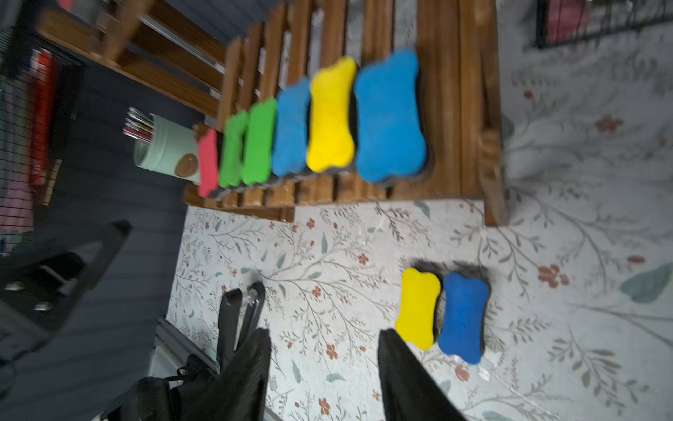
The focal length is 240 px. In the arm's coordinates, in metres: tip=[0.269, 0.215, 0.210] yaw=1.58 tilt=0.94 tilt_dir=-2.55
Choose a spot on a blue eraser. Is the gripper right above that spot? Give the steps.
Blue eraser: at (468, 293)
Spot straight below the gripper: (438, 303)
Gap right in the picture ≈ 0.028 m
Gap up in the picture ≈ 0.011 m
Picture right, in the arm's axes = (cos(yaw), sin(yaw)) = (cos(1.58), sin(1.58)) = (-0.009, 1.000)
Picture up, in the arm's axes = (-sin(yaw), cos(yaw)) = (-1.000, -0.009)
Move = gap right · picture right + gap up · picture up = 0.028 · (-0.009, 1.000) + 0.011 · (-1.000, -0.009) = (-0.011, 0.028) m
Goal = tip + move = (0.269, 0.215) + (-0.011, 0.028) = (0.258, 0.243) m
Length of the move = √((-0.011)² + 0.028²) = 0.030 m
Lined up (within 0.02 m)? 0.030 ≥ 0.02, so no
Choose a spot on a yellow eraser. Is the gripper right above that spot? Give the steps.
Yellow eraser: at (414, 320)
Spot straight below the gripper: (438, 303)
Gap right in the picture ≈ -0.024 m
Gap up in the picture ≈ -0.017 m
Picture right, in the arm's axes = (cos(yaw), sin(yaw)) = (cos(1.58), sin(1.58)) = (-0.009, 1.000)
Picture up, in the arm's axes = (-sin(yaw), cos(yaw)) = (-1.000, -0.009)
Move = gap right · picture right + gap up · picture up = -0.024 · (-0.009, 1.000) + (-0.017) · (-1.000, -0.009) = (0.017, -0.024) m
Goal = tip + move = (0.269, 0.215) + (0.017, -0.024) = (0.286, 0.191) m
Length of the move = √(0.017² + (-0.024)²) = 0.029 m
Lined up (within 0.02 m)? 0.029 ≥ 0.02, so no
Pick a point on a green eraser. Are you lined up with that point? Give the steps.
Green eraser: at (256, 171)
Spot straight below the gripper: (438, 303)
Gap right in the picture ≈ -0.099 m
Gap up in the picture ≈ 0.104 m
Picture right, in the arm's axes = (cos(yaw), sin(yaw)) = (cos(1.58), sin(1.58)) = (-0.009, 1.000)
Picture up, in the arm's axes = (-sin(yaw), cos(yaw)) = (-1.000, -0.009)
Move = gap right · picture right + gap up · picture up = -0.099 · (-0.009, 1.000) + 0.104 · (-1.000, -0.009) = (-0.103, -0.100) m
Goal = tip + move = (0.269, 0.215) + (-0.103, -0.100) = (0.166, 0.115) m
Length of the move = √((-0.103)² + (-0.100)²) = 0.144 m
Lined up (within 0.02 m)? 0.144 ≥ 0.02, so no
